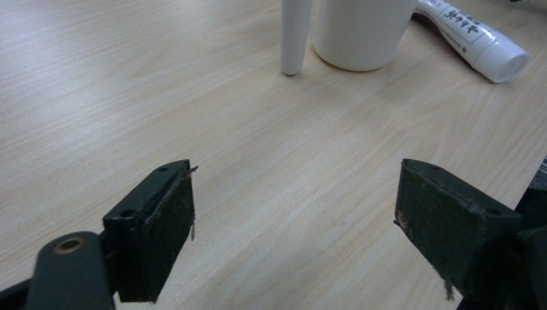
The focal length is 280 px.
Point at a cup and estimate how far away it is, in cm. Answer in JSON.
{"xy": [360, 32], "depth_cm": 20.1}
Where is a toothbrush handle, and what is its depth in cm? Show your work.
Pixel: (293, 39)
Endpoints: (281, 38), (306, 38)
Size in the image = 306 - 281 = 25 px
Physical size ≈ 1.7 cm
Distance from the camera = focal length * physical size / size in the image = 280 * 1.7 / 25 = 19.0 cm
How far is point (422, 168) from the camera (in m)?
0.088
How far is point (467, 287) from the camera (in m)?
0.066
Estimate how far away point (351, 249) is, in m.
0.137
